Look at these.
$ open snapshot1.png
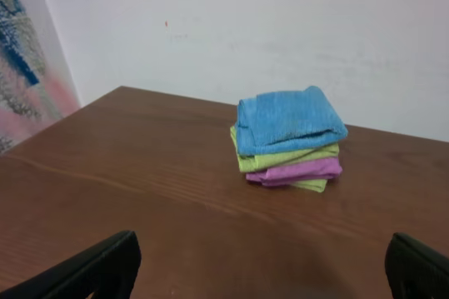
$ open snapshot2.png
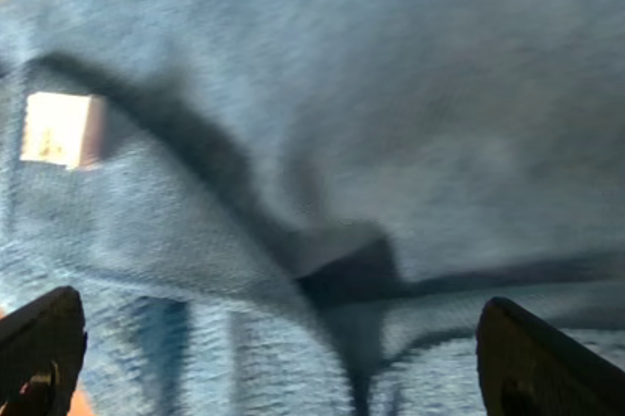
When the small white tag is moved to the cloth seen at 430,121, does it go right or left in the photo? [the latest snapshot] right
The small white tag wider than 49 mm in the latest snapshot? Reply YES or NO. NO
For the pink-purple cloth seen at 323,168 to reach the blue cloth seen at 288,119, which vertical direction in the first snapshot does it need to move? up
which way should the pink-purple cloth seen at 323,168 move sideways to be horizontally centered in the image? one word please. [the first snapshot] left
